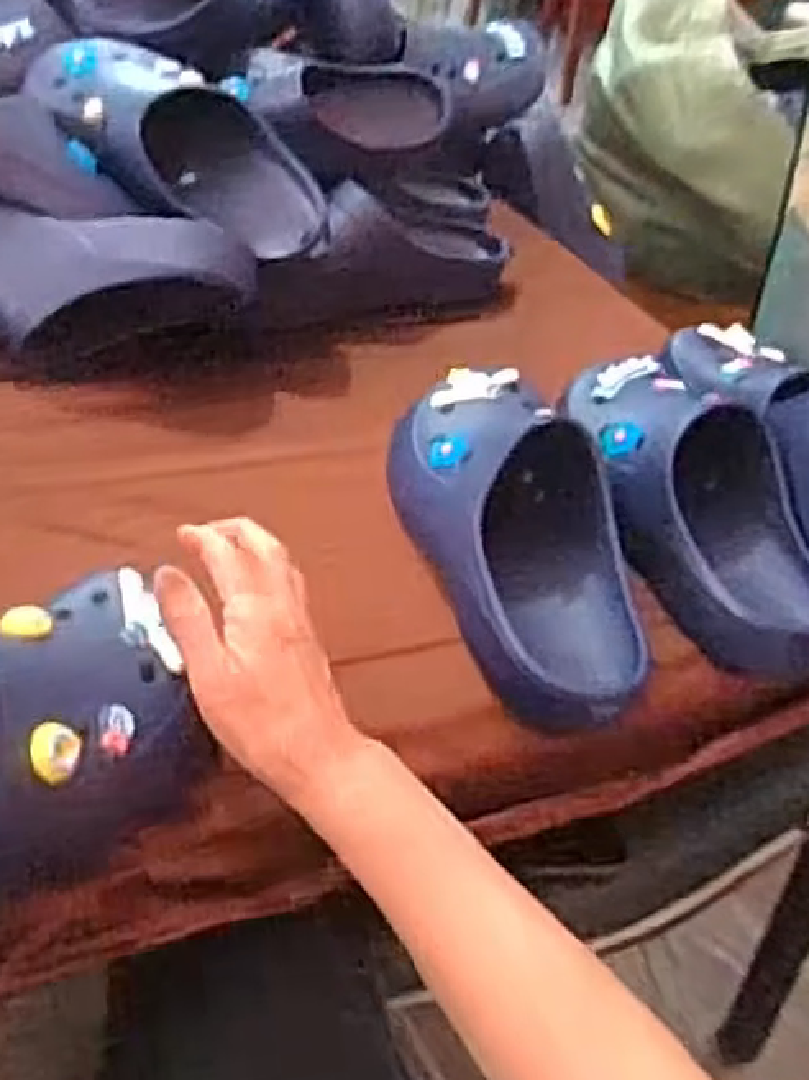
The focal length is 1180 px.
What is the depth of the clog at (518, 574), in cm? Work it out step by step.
Edge pixels: (443, 379), (614, 723)
True size ≈ 23.1 cm
Size in the image = √((614 − 443)² + (723 − 379)²) = 384 px
Distance = focal length × true size / size in the image = 1180 × 23.1 / 384 = 71.0 cm
